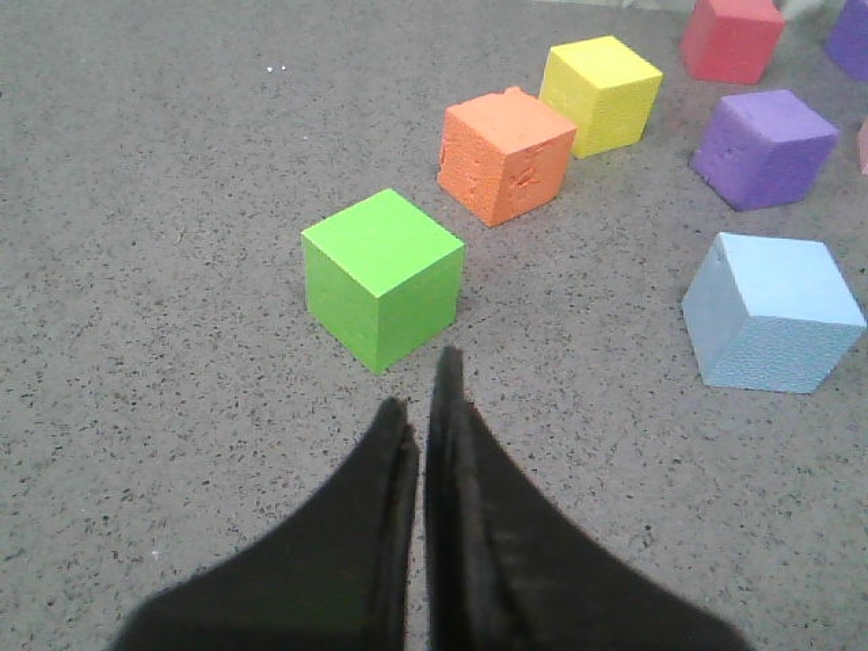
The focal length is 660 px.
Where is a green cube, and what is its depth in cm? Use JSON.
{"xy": [384, 265], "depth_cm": 32.5}
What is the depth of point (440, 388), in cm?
12.2
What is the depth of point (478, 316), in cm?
38.9
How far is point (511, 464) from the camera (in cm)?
9.6
